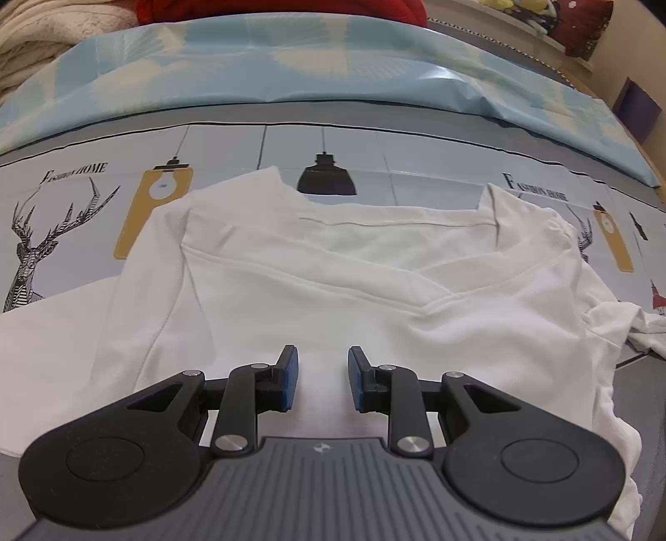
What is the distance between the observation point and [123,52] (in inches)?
14.31

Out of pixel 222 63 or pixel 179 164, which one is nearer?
pixel 179 164

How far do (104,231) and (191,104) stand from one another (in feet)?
0.746

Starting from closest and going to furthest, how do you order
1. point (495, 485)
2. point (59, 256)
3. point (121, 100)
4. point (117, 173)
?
point (495, 485) → point (59, 256) → point (117, 173) → point (121, 100)

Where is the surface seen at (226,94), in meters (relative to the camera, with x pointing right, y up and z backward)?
(-0.136, 0.258, -0.361)

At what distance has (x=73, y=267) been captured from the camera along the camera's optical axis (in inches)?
8.90

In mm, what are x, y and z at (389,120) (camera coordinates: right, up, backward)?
(89, 217, -377)

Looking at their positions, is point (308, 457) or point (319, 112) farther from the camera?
point (319, 112)

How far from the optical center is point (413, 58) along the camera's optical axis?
1.459 feet

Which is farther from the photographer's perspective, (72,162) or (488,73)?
(488,73)

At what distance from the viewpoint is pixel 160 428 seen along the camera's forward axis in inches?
2.37

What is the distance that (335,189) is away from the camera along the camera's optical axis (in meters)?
0.298

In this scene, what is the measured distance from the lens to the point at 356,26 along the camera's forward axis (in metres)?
0.423

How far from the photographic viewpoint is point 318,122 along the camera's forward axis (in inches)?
14.03

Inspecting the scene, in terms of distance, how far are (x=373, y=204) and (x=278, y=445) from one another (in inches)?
10.41

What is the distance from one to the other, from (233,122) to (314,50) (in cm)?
21.3

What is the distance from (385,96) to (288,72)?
0.483 ft

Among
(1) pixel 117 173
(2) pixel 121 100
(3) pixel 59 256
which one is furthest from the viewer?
(2) pixel 121 100

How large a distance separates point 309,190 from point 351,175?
0.051 meters

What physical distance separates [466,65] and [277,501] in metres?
0.696

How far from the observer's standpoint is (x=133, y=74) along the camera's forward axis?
355 millimetres

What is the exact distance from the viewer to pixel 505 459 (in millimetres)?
50

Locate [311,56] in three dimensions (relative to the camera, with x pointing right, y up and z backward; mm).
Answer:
(-20, 350, -396)
